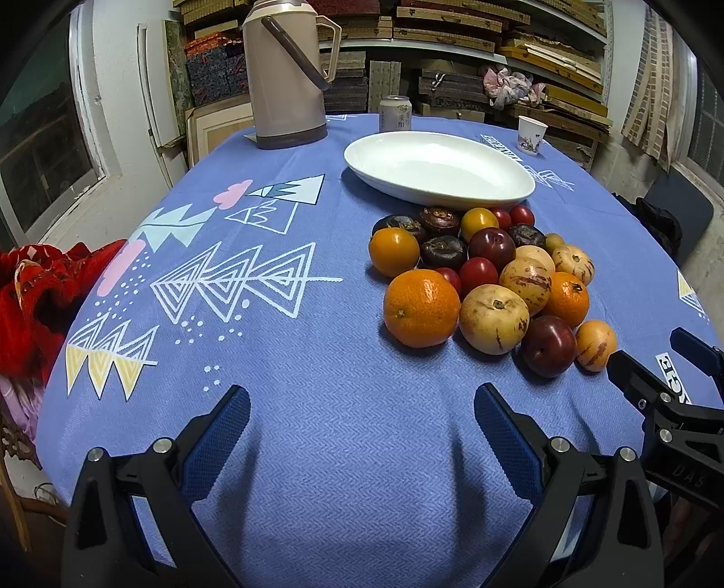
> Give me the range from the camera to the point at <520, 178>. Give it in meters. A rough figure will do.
0.32 m
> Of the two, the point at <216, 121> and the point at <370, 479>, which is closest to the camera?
The point at <370, 479>
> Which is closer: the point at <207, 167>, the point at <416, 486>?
The point at <416, 486>
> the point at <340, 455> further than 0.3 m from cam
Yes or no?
No
